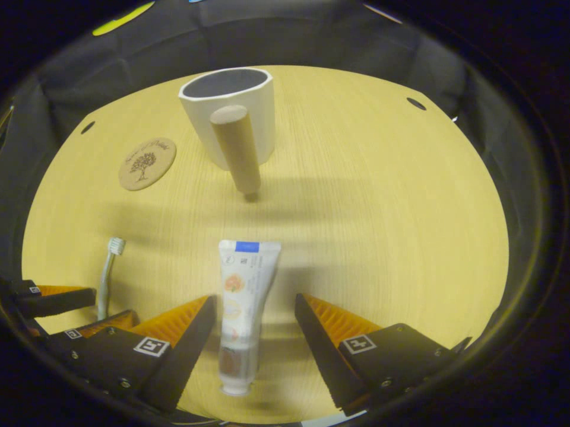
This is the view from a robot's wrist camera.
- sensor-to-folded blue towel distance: Not visible.
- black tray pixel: Can't see any black tray.
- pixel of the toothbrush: (x=105, y=286)
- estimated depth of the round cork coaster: 6 inches.
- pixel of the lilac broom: Not in view.
